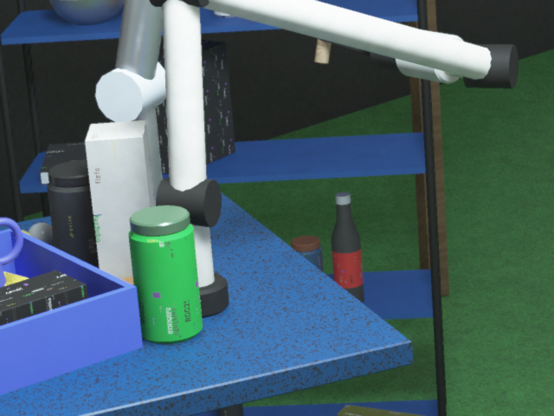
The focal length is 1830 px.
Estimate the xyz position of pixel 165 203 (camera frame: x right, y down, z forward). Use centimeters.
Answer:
(-13.1, -0.6, 215.4)

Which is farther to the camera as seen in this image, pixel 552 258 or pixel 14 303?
pixel 552 258

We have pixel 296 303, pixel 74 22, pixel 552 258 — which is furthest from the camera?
pixel 552 258

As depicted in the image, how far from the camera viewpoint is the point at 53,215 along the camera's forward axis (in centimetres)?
235.3

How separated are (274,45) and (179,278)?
12.867ft

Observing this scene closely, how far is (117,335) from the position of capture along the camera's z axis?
6.856 feet

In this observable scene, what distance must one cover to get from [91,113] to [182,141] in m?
3.43

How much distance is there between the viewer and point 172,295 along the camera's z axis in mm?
2092

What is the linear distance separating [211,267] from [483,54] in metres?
0.47

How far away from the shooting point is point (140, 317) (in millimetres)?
2118

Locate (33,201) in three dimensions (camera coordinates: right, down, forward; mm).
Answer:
(-728, -19, 5456)

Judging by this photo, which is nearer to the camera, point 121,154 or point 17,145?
point 121,154

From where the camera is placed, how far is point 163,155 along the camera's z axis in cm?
364.0

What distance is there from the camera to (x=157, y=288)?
6.853ft

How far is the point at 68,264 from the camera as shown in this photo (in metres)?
2.20

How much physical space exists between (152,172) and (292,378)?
53.2cm

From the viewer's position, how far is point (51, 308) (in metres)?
2.09
